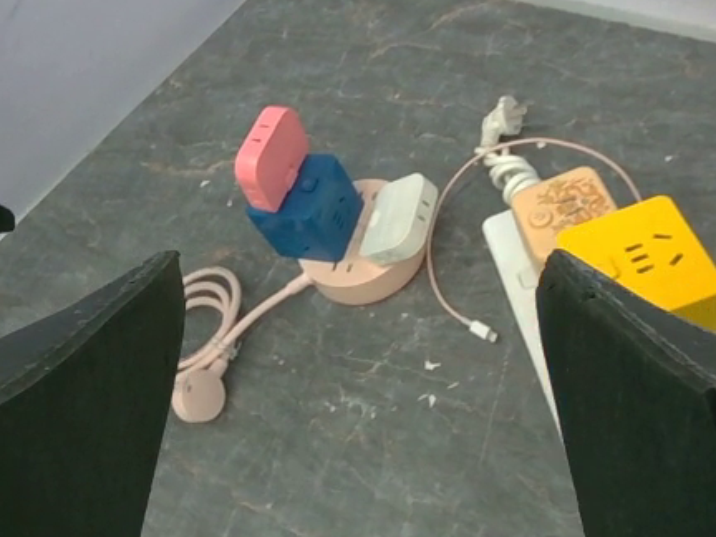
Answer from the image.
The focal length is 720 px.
### After rotating the photo 90 degrees counterclockwise, is the white adapter at x=403, y=209 lower or higher than the pink socket at x=270, y=154? Return JSON.
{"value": "higher"}

### If I tell a helper to swap the pink socket at x=270, y=154 with the white adapter at x=403, y=209, in which direction would they carry the pink socket at x=270, y=154 across the image, right or left? Return JSON.
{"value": "right"}

